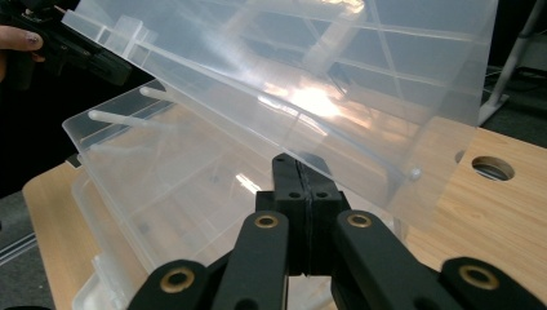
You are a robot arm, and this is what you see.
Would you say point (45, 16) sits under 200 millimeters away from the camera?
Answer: no
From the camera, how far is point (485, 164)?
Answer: Approximately 41.0 centimeters.
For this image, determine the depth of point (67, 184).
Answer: Roughly 47.4 centimeters.
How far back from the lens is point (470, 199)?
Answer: It's 35.5 centimeters away.
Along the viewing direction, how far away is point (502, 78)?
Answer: Somewhere near 139.9 centimeters.
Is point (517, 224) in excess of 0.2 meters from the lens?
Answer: yes
